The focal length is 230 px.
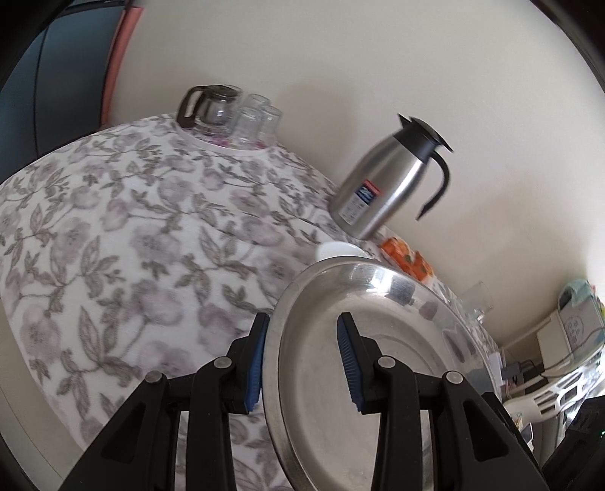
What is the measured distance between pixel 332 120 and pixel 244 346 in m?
0.600

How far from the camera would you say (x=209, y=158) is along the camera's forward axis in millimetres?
408

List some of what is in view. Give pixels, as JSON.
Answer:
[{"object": "white bowl", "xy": [338, 250]}]

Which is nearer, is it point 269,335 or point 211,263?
point 269,335

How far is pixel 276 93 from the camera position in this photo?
531mm

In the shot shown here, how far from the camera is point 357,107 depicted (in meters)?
0.481

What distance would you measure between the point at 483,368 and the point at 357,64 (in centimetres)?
64.8

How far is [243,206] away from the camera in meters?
0.375

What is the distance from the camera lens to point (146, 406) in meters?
0.050

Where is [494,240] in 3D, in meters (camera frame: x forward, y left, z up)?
(0.490, -0.548, 0.054)

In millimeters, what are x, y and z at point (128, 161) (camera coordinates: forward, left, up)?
(301, 308, 175)

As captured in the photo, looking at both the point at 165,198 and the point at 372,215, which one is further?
the point at 372,215

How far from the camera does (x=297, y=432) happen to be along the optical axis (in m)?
0.103

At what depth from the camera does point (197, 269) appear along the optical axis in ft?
0.883

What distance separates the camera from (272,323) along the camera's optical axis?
0.113 m

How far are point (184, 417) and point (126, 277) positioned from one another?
172 mm

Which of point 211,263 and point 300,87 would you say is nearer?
point 211,263

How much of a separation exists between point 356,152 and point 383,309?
1.619 feet
